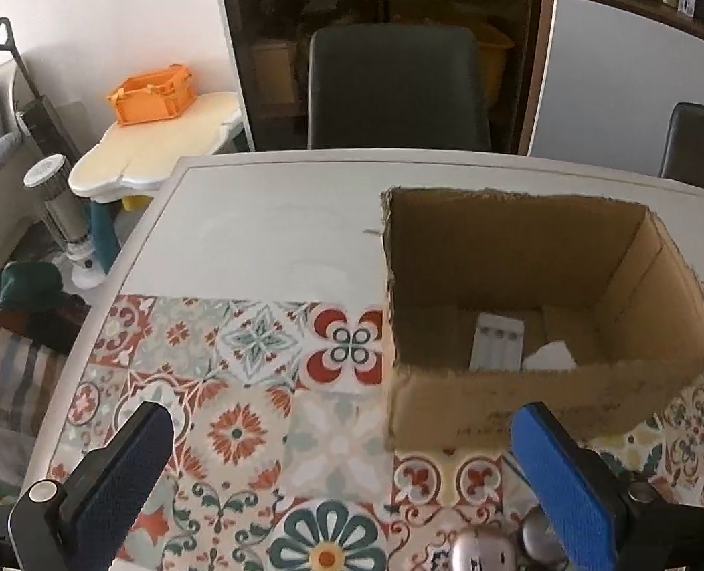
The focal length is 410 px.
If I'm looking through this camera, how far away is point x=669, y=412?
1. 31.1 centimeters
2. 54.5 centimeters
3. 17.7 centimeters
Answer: 1. 31.1 centimeters
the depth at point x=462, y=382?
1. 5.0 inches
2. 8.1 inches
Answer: 2. 8.1 inches
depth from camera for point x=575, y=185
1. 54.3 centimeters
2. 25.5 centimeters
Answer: 1. 54.3 centimeters
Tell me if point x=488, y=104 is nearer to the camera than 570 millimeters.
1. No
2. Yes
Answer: 1. No
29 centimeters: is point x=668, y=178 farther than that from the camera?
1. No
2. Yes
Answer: 2. Yes
